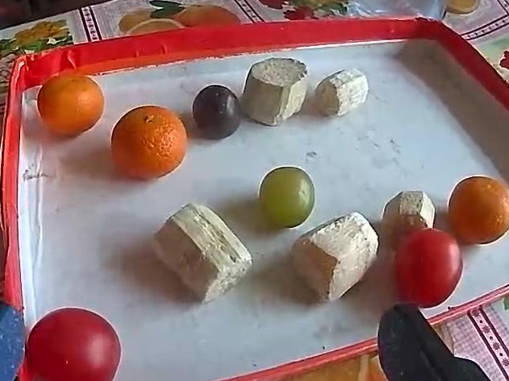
The bumpy orange at (147,142) has a width of 1.4 inches.
The red tomato at (71,349) is at a depth of 6.1 inches.
The direct distance between the red-rimmed tray at (438,120) and the red tomato at (71,349) works out to 10.0 inches.
The bumpy orange at (147,142) and the red-rimmed tray differ in depth, and the closer of them is the bumpy orange.
